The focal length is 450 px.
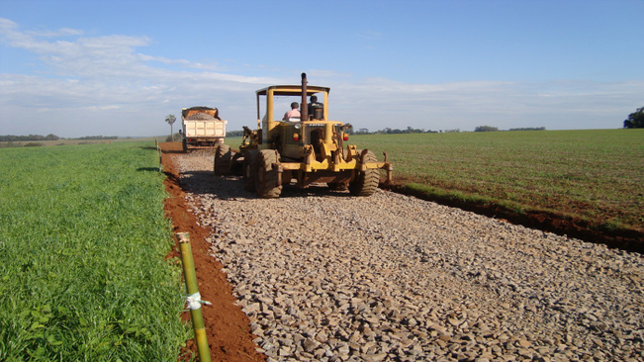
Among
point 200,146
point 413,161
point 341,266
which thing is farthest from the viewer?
point 200,146

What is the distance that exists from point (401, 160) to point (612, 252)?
582 inches

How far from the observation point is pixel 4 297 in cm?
346

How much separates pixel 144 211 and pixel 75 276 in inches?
134

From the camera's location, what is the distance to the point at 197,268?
5.32m

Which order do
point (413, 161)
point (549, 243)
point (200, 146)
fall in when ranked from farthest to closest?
point (200, 146)
point (413, 161)
point (549, 243)

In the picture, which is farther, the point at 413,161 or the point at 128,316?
the point at 413,161

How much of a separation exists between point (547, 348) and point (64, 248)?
4827 millimetres

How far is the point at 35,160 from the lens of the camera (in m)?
23.2

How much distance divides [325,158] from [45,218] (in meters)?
5.64

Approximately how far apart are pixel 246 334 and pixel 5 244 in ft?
10.2

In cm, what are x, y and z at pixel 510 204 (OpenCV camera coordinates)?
(396, 49, 935)

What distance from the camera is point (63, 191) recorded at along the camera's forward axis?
32.6ft

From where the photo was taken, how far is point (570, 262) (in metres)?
5.94

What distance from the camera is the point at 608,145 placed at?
111ft

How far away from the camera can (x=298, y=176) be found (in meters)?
10.5

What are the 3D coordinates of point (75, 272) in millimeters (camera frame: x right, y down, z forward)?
(-2283, 848, 4133)

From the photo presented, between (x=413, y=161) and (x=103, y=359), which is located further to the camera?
(x=413, y=161)

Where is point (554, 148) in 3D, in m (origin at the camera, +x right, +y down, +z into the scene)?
(16.21, -2.24, 31.08)

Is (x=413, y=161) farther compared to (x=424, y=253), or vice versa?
(x=413, y=161)

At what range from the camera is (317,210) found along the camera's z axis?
9266mm

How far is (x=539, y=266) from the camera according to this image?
18.9 feet

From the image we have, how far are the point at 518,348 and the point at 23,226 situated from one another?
20.3 ft
